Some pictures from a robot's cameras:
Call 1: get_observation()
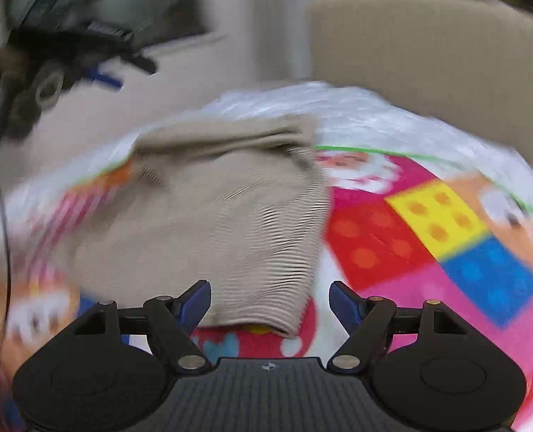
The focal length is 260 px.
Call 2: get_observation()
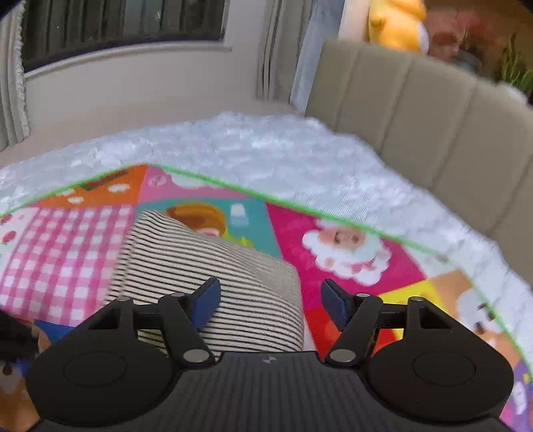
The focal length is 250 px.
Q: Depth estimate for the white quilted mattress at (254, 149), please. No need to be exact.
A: 51 centimetres
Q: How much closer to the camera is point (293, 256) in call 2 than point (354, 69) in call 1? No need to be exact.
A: 36 centimetres
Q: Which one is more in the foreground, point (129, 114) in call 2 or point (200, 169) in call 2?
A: point (200, 169) in call 2
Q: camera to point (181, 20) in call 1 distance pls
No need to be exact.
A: 115 centimetres
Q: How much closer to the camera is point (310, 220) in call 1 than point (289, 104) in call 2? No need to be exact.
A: 120 centimetres
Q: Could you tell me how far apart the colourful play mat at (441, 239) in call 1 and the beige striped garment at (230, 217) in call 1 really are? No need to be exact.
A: 20 centimetres
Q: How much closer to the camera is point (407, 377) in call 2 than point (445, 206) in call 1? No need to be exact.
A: 19 centimetres
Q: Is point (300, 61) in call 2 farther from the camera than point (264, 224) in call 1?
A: yes
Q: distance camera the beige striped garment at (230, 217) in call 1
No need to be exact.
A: 22 centimetres
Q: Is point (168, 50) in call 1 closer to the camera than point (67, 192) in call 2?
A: no
